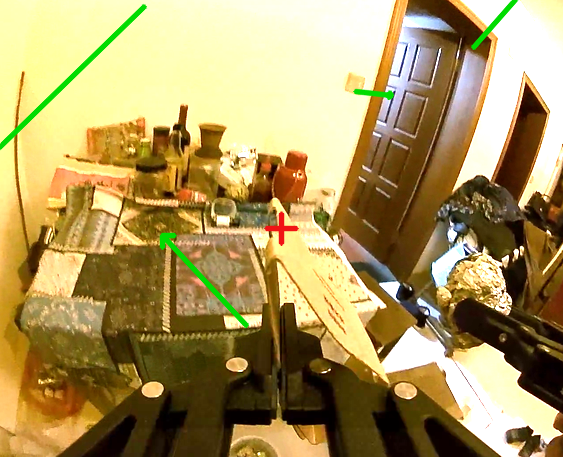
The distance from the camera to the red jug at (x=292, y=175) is 78.0 centimeters.
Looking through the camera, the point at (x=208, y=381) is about 7.2 centimeters away.
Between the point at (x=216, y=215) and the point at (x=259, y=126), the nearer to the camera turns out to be the point at (x=216, y=215).
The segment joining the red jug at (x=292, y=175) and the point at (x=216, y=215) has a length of 24.9 centimeters.
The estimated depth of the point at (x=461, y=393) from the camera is 104.5 centimeters.
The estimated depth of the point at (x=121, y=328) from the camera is 36.8 centimeters.
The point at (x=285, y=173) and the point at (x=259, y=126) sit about 32.2 centimeters from each other.
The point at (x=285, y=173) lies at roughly 78.8 centimeters from the camera.
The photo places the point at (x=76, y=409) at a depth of 60.8 centimeters.
